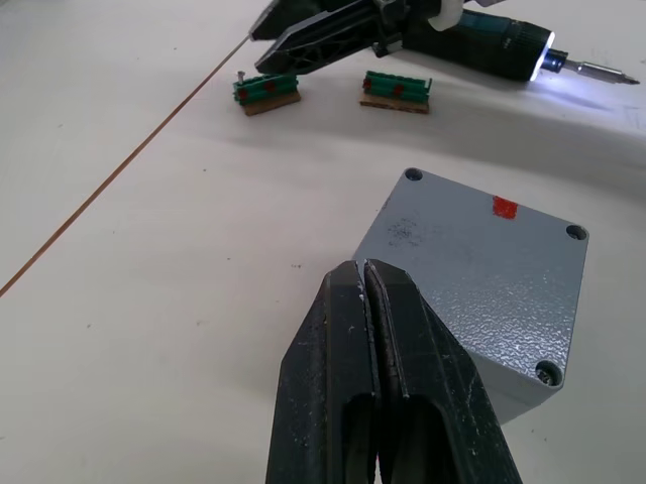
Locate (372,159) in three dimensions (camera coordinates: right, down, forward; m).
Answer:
(0.032, -0.052, 0.252)

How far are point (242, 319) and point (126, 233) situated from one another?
0.282ft

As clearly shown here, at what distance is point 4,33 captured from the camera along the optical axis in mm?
340

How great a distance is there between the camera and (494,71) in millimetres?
312

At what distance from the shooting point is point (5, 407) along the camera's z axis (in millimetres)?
160

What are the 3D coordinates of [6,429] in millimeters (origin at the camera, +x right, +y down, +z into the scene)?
(-126, 75, 156)

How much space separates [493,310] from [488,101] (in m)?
0.22

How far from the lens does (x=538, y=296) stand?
5.28 inches

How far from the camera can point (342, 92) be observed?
29.6cm

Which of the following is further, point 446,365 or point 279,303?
point 279,303

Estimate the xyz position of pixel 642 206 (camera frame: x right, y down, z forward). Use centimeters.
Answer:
(19.3, -2.1, 23.5)

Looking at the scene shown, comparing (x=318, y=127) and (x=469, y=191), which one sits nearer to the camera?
(x=469, y=191)

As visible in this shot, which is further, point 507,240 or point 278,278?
point 278,278

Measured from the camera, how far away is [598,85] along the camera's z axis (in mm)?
314

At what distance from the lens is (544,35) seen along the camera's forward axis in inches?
11.35

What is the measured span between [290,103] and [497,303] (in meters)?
0.21

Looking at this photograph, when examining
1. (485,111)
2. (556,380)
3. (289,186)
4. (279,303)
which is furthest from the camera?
(485,111)

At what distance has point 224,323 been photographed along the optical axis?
0.603 feet

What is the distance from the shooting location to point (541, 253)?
0.477ft

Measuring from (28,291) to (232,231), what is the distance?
10.3 centimetres

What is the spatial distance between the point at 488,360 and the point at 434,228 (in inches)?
2.08

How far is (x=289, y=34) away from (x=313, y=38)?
14mm

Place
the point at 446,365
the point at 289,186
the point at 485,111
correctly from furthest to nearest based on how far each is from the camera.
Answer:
the point at 485,111 > the point at 289,186 > the point at 446,365
